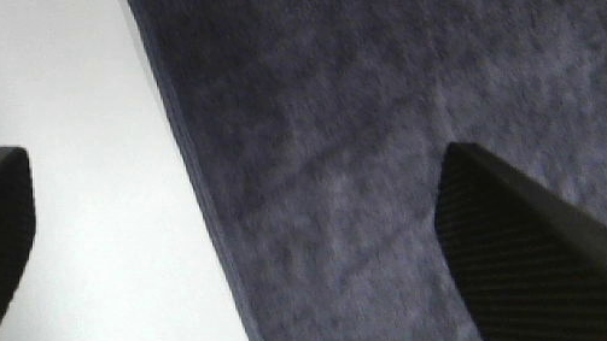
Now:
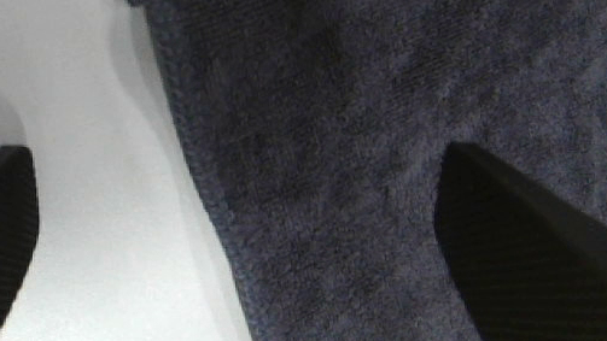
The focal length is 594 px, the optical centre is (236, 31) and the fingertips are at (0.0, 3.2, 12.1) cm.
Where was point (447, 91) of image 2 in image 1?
out of view
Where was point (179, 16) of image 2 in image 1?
out of view
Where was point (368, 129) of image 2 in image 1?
out of view
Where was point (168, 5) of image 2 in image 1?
out of view
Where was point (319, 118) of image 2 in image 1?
out of view
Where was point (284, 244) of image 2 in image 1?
[173, 16]
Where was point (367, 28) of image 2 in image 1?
out of view
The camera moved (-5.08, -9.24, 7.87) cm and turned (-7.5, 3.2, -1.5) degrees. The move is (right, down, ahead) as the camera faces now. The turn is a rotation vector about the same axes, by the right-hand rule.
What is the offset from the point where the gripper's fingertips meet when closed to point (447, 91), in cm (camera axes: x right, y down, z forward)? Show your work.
Same point in image 1: out of view, so can't triangulate
Estimated depth ≈ 17.4 cm
Right of the camera = (x - centre x) · depth / focal length = (447 - 236) · 17.4 / 594 = 6.2 cm
Down from the camera = (y - centre y) · depth / focal length = (91 - 31) · 17.4 / 594 = 1.8 cm
Offset = (right, down, depth) - fingertips = (6.2, 1.8, 17.4) - (0.0, 3.2, 12.1) = (6.2, -1.4, 5.3) cm
Between the fingers? no
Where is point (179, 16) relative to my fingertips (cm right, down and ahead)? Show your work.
Same point in image 1: out of view, so can't triangulate
Estimated depth ≈ 13.3 cm
Right of the camera = (x - centre x) · depth / focal length = (179 - 236) · 13.3 / 594 = -1.3 cm
Down from the camera = (y - centre y) · depth / focal length = (16 - 31) · 13.3 / 594 = -0.3 cm
Offset = (right, down, depth) - fingertips = (-1.3, -0.3, 13.3) - (0.0, 3.2, 12.1) = (-1.3, -3.5, 1.2) cm
Between the fingers? no
